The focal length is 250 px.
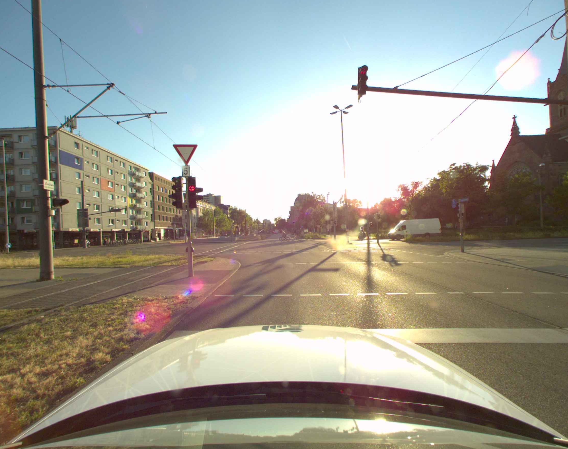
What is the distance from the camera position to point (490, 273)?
28.7 feet

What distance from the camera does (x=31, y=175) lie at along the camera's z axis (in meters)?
42.4

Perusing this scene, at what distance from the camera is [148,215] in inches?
2786

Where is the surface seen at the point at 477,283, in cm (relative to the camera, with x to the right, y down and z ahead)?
(539, 164, 704)

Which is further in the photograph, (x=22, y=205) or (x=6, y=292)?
(x=22, y=205)

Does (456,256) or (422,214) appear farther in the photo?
(422,214)

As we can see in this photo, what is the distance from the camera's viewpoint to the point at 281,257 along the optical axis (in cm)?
1444

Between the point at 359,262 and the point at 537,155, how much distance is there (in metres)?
82.3

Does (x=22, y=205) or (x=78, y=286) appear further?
(x=22, y=205)

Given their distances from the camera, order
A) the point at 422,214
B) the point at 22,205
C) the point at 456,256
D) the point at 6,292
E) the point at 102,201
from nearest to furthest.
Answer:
the point at 6,292 < the point at 456,256 < the point at 22,205 < the point at 102,201 < the point at 422,214

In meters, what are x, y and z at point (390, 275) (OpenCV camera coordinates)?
(3.54, 1.68, 8.38)

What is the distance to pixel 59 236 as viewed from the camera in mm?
42390

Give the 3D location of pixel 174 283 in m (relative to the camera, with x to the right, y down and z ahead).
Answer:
(-3.31, 1.78, 7.41)

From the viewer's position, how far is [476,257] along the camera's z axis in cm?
1343

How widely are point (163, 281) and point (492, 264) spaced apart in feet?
43.4

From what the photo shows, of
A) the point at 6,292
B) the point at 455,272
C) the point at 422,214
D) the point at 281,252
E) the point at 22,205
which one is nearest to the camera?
the point at 6,292

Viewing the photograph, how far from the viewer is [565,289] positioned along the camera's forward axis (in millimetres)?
6338

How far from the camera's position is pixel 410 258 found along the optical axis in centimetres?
1366

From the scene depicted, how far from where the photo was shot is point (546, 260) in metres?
10.8

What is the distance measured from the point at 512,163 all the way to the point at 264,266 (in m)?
90.3

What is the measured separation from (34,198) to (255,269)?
53186 mm

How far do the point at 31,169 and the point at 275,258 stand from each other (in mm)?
52882

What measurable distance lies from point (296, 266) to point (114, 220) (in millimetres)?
60341
